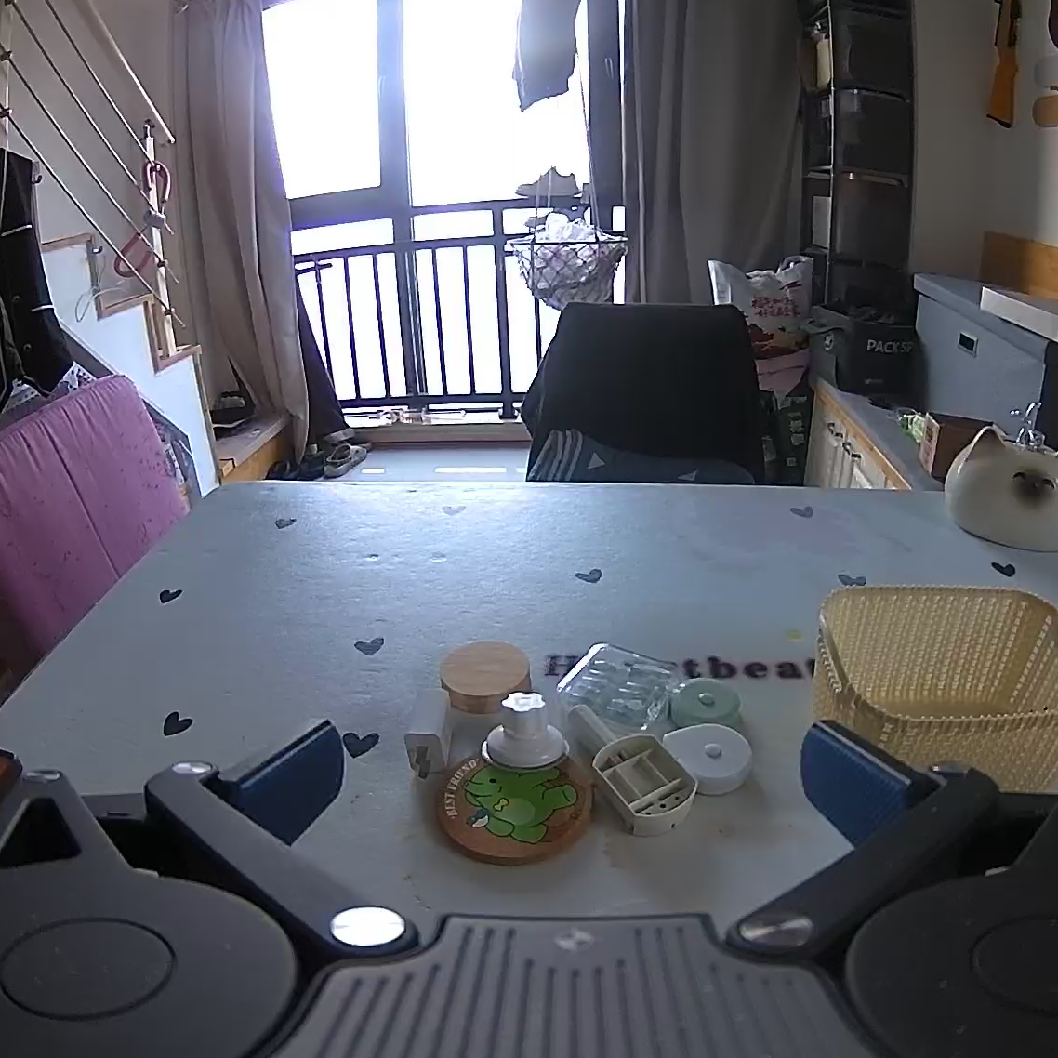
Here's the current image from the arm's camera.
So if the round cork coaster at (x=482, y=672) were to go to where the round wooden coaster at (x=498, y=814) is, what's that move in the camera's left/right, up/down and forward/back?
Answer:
Right 2.1 cm, down 7.0 cm and back 10.7 cm
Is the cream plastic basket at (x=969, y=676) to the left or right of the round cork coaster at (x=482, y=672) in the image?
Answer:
Right
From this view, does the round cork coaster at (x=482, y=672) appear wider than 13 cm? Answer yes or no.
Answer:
No
